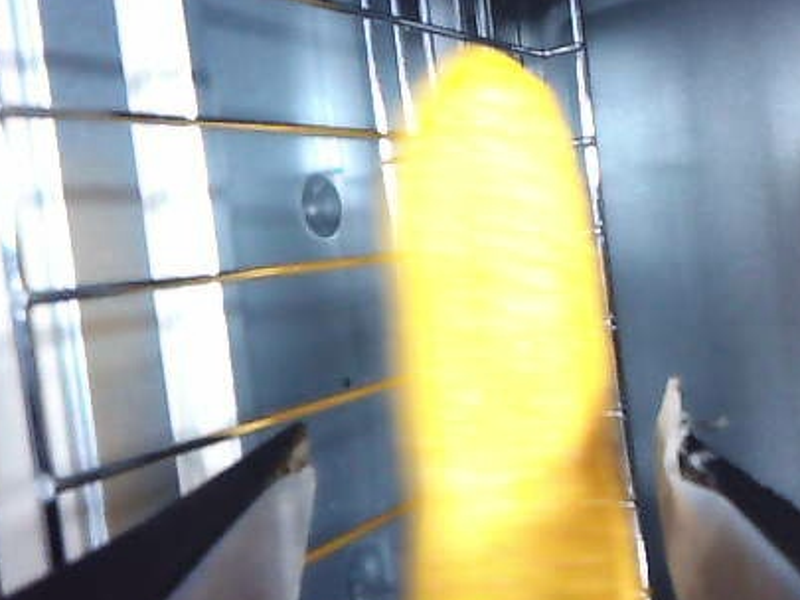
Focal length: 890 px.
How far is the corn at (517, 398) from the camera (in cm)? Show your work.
Actual size ≈ 4.2 cm
Opposite edges: (399, 400), (613, 398)
Apparent size = √((613 − 399)² + (400 − 398)²) = 214 px
Depth = focal length × actual size ÷ apparent size = 890 × 4.2 ÷ 214 = 17.5 cm
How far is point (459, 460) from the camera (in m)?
0.164
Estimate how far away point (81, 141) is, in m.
0.193
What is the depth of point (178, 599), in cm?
8.4
